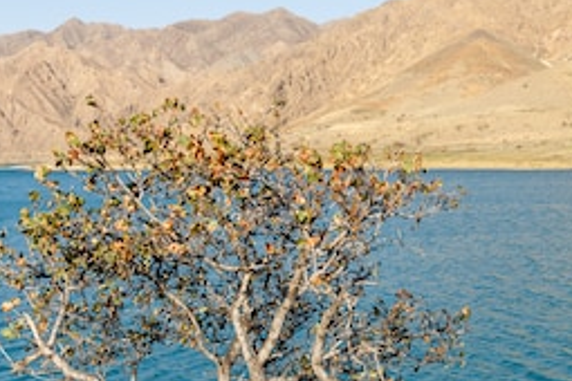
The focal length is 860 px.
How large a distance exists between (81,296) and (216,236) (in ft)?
13.6

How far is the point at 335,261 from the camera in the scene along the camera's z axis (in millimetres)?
19771

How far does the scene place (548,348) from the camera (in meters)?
50.2

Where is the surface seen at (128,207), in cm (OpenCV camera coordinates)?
(-321, 39, 1860)

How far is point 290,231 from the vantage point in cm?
1965

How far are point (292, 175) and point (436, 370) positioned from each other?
31386 millimetres

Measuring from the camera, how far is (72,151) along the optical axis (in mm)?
18129

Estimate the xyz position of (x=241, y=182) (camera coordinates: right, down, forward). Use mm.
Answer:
(-878, -136, 17957)

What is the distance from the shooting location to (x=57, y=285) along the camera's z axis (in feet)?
65.8

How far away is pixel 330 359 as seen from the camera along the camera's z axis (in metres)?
21.7

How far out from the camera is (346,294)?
793 inches

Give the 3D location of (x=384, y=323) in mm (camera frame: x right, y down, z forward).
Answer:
(2475, 3352, 21309)

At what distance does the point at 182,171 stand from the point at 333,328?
6.15 meters

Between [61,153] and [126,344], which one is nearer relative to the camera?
[61,153]

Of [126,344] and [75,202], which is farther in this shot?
[126,344]

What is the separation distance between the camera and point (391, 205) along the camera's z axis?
1875 centimetres

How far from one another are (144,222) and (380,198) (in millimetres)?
5283

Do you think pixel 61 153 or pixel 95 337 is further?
pixel 95 337

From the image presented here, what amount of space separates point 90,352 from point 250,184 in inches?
268

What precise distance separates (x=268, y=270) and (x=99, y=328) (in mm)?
4512

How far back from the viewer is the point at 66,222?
63.3ft
